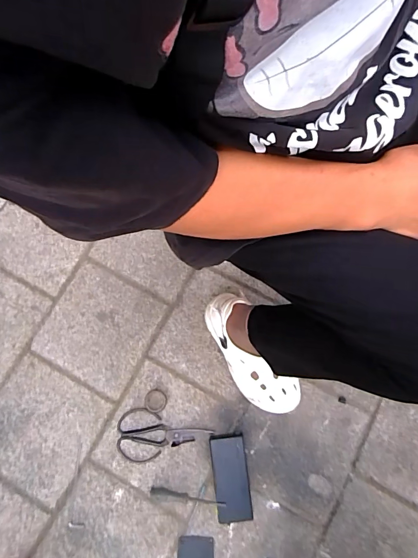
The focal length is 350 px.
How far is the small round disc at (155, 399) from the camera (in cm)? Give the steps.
Edges: (156, 388), (156, 413)
Physical size across the line of sight ≈ 5.5 cm
Size in pixels = 413 - 388 = 25 px
Depth = focal length * physical size / size in pixels = 350 * 5.5 / 25 = 77.0 cm
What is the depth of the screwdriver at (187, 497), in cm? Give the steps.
Edges: (149, 493), (224, 502)
Physical size across the line of sight ≈ 15.7 cm
Size in pixels = sqrt((224 - 149)^2 + (502 - 493)^2) = 76 px
Depth = focal length * physical size / size in pixels = 350 * 15.7 / 76 = 72.3 cm
